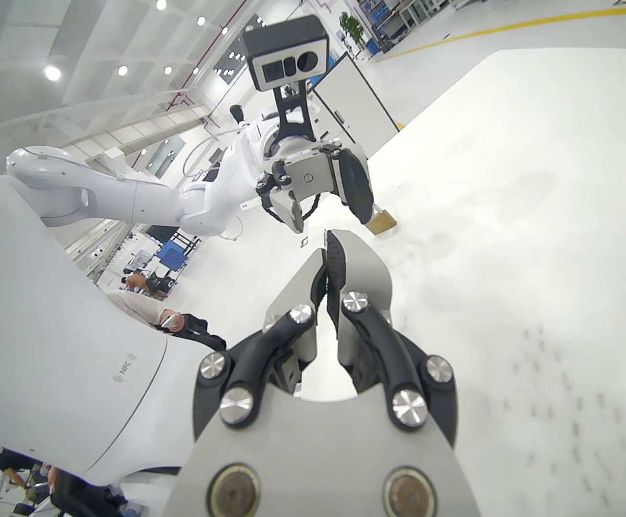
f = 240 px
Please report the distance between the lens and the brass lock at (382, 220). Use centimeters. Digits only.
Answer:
38.1
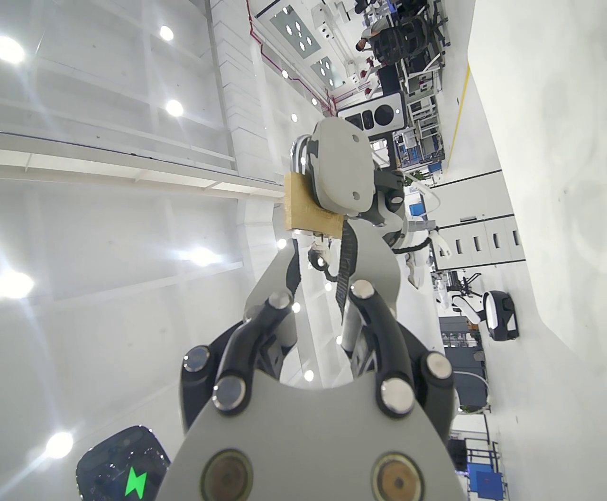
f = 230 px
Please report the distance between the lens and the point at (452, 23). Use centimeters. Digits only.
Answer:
276.8
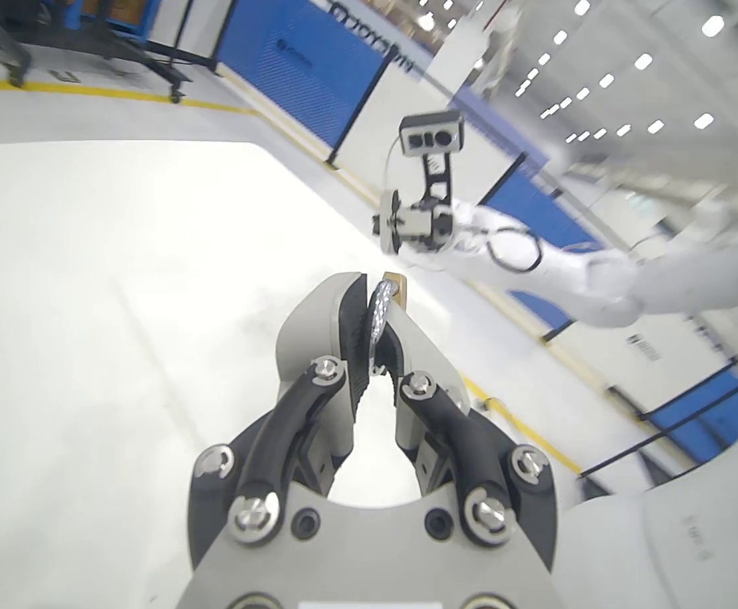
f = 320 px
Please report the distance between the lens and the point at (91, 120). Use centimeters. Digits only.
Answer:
151.5
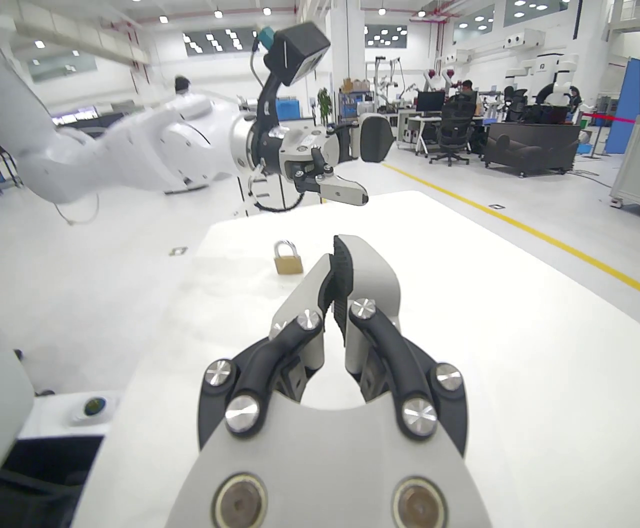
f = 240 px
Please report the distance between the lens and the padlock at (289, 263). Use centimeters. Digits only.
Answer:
40.1
